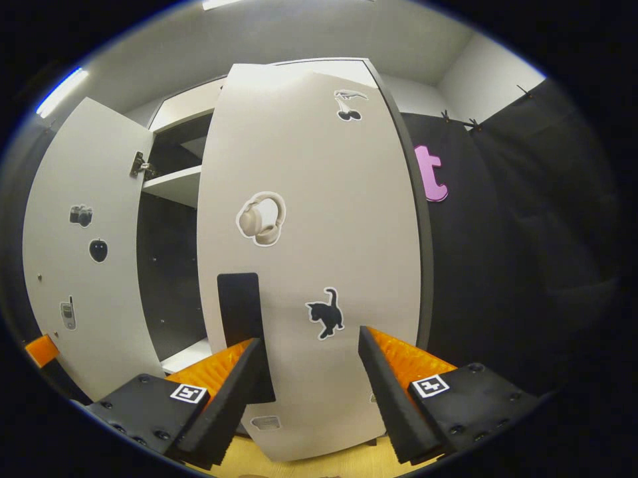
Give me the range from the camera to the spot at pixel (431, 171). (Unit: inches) Around 31.7 in.
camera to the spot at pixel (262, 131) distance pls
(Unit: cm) Around 25.1 cm.
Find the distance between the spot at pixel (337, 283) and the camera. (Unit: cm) Around 23.5 cm.
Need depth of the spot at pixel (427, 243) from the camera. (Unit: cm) Around 24.8 cm.
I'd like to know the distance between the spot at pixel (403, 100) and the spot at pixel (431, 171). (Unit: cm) Around 93.2 cm.
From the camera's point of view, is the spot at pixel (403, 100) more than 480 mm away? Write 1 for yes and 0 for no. 1
